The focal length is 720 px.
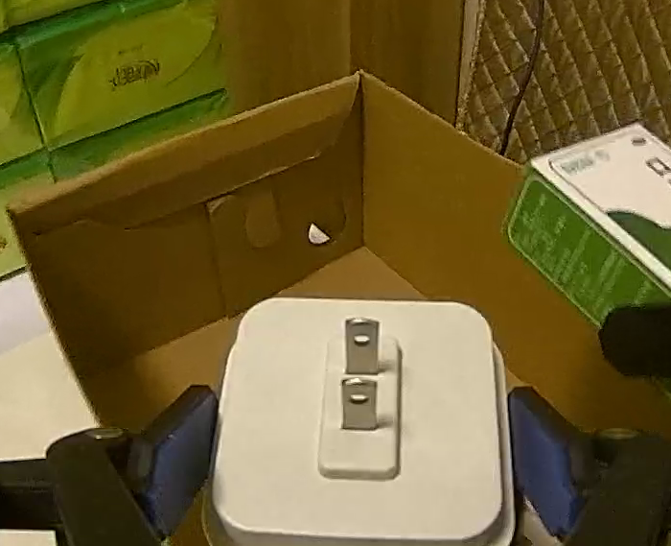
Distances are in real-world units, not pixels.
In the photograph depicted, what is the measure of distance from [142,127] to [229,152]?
120mm

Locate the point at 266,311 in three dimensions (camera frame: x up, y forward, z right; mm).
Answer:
(-8, 154, -15)

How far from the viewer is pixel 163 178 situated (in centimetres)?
35.7

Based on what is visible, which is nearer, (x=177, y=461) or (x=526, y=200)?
(x=177, y=461)

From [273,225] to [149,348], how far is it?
0.345ft

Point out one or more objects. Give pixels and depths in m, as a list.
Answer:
- carton (650, 227): 0.181 m
- open cardboard box (274, 188): 0.404 m
- white plug adapter (360, 430): 0.132 m

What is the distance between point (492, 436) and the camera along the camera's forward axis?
132 millimetres

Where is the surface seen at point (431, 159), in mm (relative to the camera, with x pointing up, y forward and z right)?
(61, 379, 52)

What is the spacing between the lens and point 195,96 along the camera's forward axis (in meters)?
0.470

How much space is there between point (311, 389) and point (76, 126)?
0.357 m

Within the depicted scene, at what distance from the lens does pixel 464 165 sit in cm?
35.8

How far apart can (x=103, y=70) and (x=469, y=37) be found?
2.143 feet

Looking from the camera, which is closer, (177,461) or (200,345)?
(177,461)

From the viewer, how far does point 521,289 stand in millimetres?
361

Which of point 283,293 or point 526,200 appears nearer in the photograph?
point 526,200

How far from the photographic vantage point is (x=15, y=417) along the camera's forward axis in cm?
38.5

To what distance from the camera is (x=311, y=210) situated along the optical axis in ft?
1.419

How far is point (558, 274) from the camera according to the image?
0.198 m
